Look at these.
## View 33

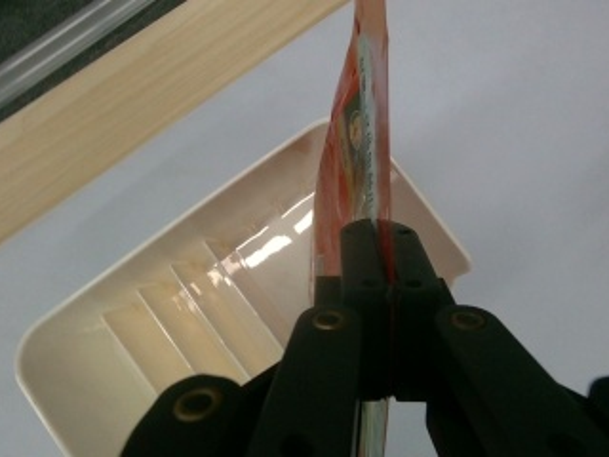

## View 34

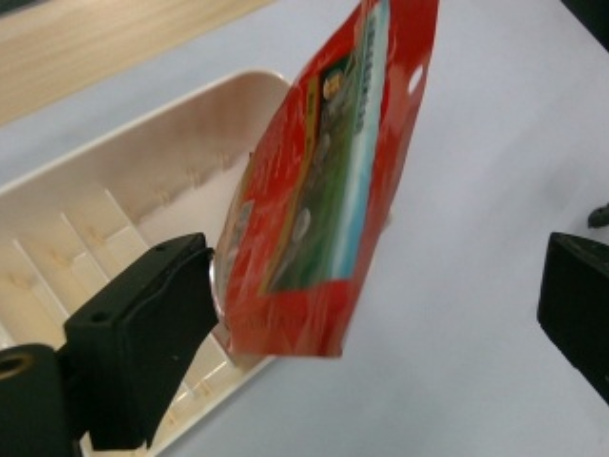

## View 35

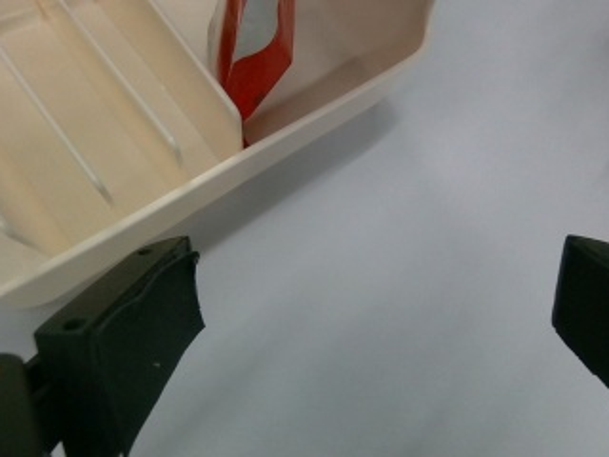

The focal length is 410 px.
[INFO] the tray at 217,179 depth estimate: 16.1 cm
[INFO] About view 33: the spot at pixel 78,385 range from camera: 25.5 cm
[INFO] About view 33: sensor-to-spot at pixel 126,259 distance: 23.2 cm
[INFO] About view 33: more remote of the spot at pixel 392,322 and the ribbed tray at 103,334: the ribbed tray at 103,334
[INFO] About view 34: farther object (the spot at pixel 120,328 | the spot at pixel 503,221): the spot at pixel 503,221
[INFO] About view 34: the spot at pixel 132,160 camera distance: 24.5 cm
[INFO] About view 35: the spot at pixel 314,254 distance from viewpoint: 20.4 cm
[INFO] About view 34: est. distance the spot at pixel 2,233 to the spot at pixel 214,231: 12.1 cm
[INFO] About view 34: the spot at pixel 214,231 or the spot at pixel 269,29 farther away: the spot at pixel 269,29
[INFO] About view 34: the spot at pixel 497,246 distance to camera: 34.2 cm
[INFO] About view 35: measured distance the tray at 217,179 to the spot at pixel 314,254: 6.5 cm
